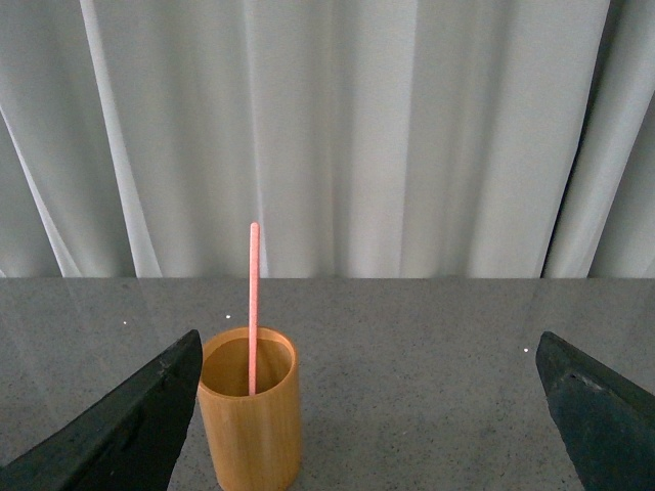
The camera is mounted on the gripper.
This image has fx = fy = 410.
Give me the in-plane correction for aiming the gripper at the cup located at 253,430.
1. left: 6cm, up: 20cm
2. left: 6cm, down: 20cm
3. right: 6cm, down: 20cm
4. right: 6cm, up: 20cm
2
What is the depth gap between the gripper fingertips and the cup located at 253,430, along the approach direction only?
1. 6cm
2. 12cm
3. 23cm
4. 44cm
2
